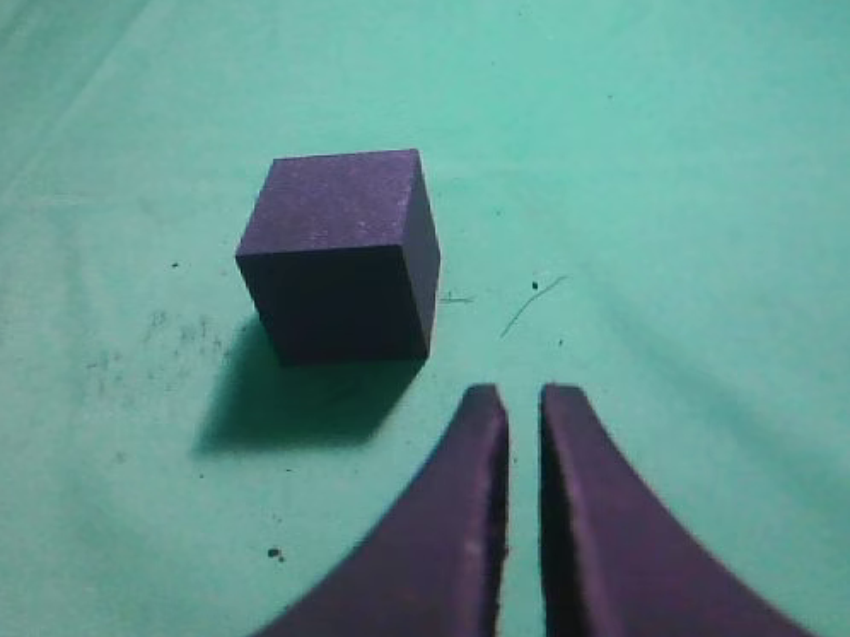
Estimate the straight-line distance from the gripper tips to the cube block at <340, 257>. (Unit: centimetres) Tell me briefly. -> The cube block at <340, 257> is 16.7 cm away.
